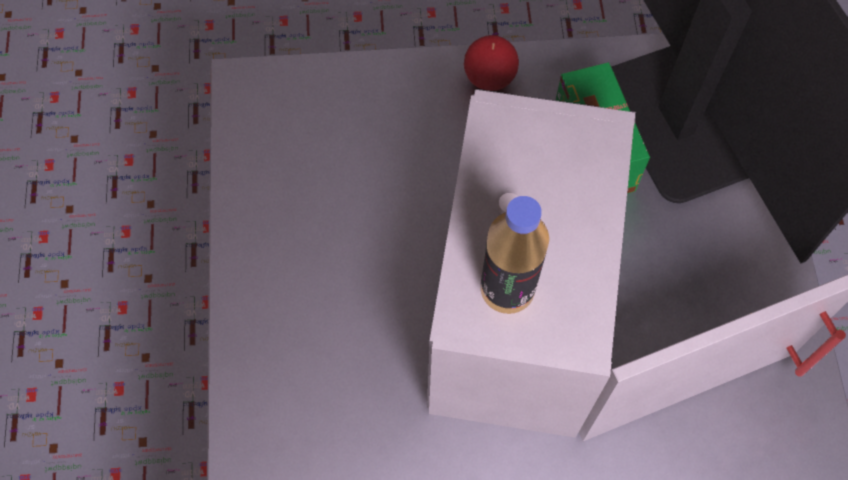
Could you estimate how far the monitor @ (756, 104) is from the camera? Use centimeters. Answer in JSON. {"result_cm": 124.7}
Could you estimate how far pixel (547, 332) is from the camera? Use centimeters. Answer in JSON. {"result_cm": 106.4}
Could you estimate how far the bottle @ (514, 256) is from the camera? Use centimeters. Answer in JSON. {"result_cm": 95.2}
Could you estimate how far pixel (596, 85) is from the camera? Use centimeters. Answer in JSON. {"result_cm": 135.8}
